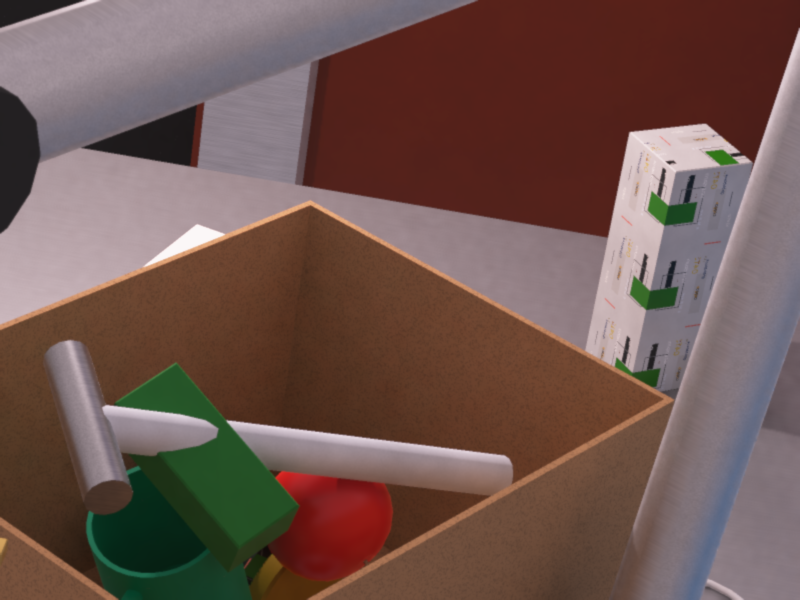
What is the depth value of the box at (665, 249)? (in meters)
About 1.89 meters.

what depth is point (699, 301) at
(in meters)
About 1.93 meters.

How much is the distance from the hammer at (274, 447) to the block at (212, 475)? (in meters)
About 0.05 meters.

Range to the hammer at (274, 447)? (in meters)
About 1.45 meters.

